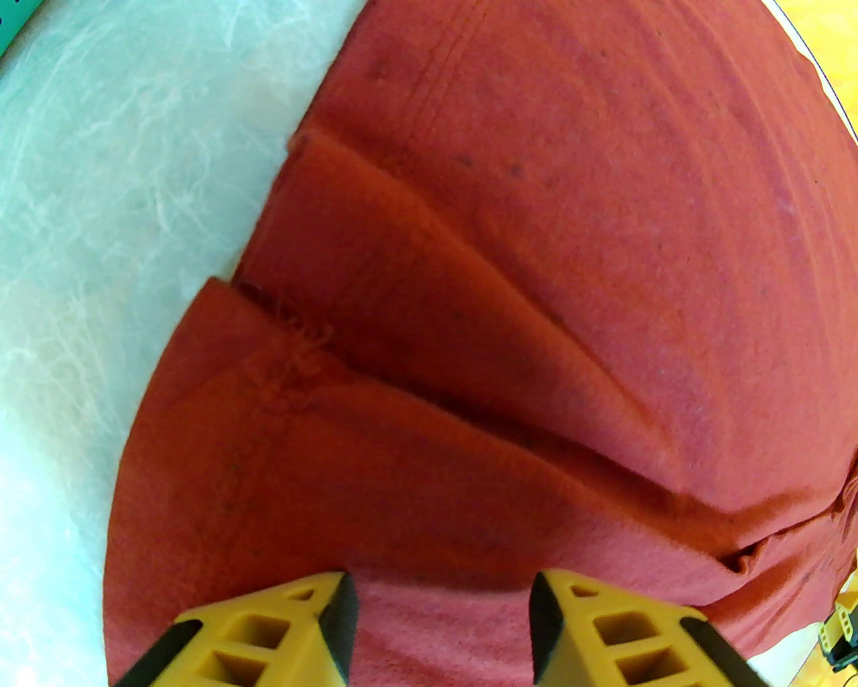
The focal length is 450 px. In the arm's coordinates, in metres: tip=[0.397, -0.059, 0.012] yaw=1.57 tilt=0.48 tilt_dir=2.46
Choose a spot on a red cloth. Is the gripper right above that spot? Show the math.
Red cloth: at (537, 311)
Spot straight below the gripper: (404, 564)
Gap right in the picture ≈ 0.031 m
Gap up in the picture ≈ 0.055 m
Picture right, in the arm's axes = (cos(yaw), sin(yaw)) = (cos(1.57), sin(1.57)) = (0.001, 1.000)
Picture up, in the arm's axes = (-sin(yaw), cos(yaw)) = (-1.000, 0.001)
Move = gap right × picture right + gap up × picture up = 0.031 × (0.001, 1.000) + 0.055 × (-1.000, 0.001) = (-0.055, 0.031) m
New position = tip + move = (0.397, -0.059) + (-0.055, 0.031) = (0.342, -0.028) m
Length of the move = √((-0.055)² + 0.031²) = 0.063 m
Lined up (within 0.02 m)? 0.063 ≥ 0.02, so no
